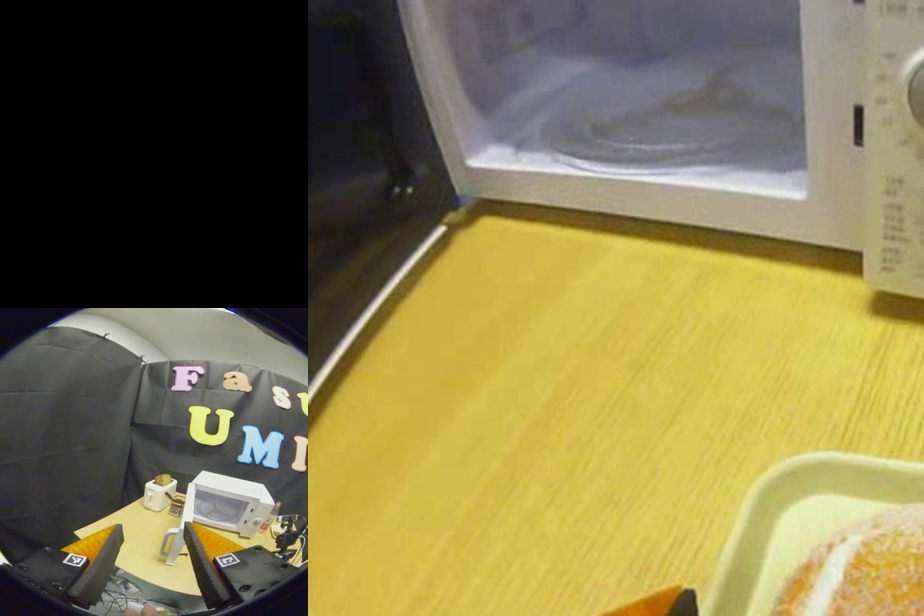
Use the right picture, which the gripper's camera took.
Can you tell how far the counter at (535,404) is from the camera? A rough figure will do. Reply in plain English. It's 0.31 metres away.
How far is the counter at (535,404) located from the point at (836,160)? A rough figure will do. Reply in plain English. They're about 0.20 metres apart.
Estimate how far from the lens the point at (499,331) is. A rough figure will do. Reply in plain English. Roughly 0.37 metres from the viewpoint.
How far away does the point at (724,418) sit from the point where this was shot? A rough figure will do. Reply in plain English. Around 0.27 metres.
